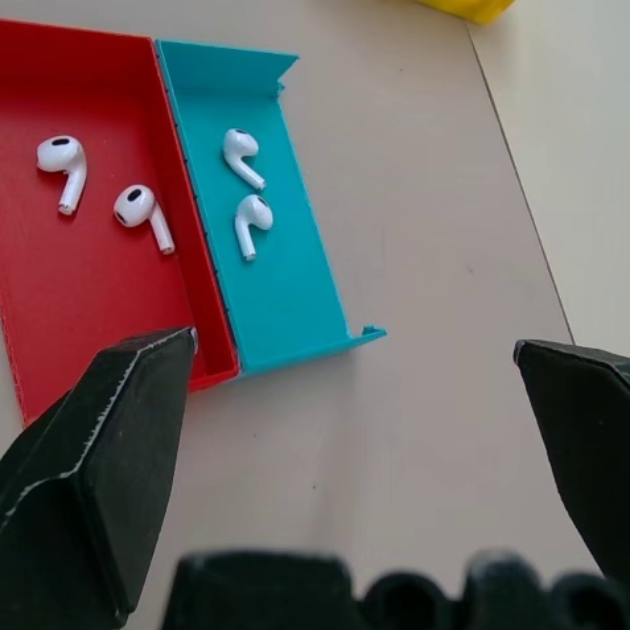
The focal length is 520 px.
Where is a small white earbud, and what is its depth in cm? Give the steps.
Position in the image: (252, 211)
Edge pixels: (239, 246), (263, 200)
Span in pixels = sqrt((263 - 239)**2 + (246 - 200)**2) = 52 px
Physical span ~ 2.4 cm
Distance = focal length * physical span / span in pixels = 520 * 2.4 / 52 = 24.0 cm
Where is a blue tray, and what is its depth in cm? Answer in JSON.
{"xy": [281, 297], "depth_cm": 25.0}
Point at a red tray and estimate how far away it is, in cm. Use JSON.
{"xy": [82, 283], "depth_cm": 20.6}
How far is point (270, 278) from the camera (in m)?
0.250
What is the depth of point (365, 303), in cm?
27.6
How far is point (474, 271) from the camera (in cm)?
32.8
